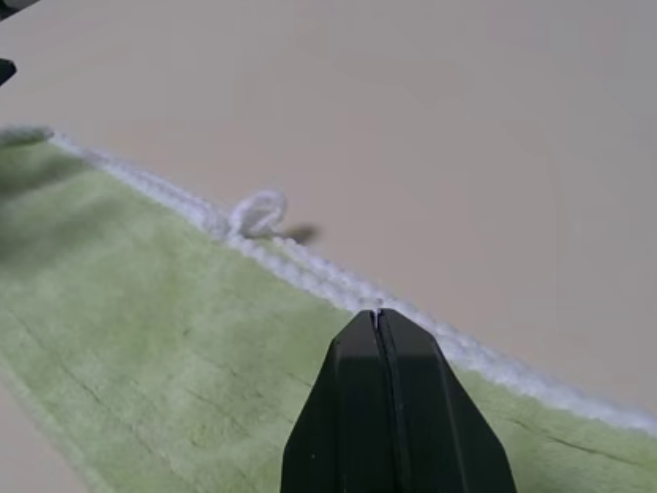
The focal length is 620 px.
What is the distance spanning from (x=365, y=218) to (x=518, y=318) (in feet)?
0.278

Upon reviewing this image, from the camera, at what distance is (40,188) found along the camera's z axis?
1.158 feet

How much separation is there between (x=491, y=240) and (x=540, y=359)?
60 millimetres

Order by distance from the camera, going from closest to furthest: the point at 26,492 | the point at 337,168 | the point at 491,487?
the point at 491,487 < the point at 26,492 < the point at 337,168

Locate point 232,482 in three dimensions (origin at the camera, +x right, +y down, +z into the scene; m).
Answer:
(-0.032, 0.079, 0.202)

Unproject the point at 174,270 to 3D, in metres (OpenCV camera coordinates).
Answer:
(-0.069, 0.011, 0.280)

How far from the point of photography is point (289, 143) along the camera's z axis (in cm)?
33.2

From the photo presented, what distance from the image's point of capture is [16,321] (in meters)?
0.284

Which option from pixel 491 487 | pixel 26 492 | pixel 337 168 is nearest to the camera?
pixel 491 487

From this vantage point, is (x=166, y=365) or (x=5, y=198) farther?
(x=5, y=198)

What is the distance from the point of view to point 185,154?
0.348 meters

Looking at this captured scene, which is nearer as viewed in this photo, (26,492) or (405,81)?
(26,492)

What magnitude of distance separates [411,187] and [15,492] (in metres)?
0.208

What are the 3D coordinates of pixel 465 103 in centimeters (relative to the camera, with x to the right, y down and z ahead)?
(6.9, -7.2, 32.2)

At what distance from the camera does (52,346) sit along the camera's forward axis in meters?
0.268

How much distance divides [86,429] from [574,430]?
0.175 meters

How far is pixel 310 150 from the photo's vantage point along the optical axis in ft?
1.063

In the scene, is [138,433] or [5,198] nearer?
[138,433]

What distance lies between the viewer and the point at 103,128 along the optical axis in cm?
39.3

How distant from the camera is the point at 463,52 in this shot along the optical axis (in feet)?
1.146

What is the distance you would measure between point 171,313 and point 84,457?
67 mm

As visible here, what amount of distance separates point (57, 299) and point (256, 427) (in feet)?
0.455

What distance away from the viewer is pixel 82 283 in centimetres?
29.1
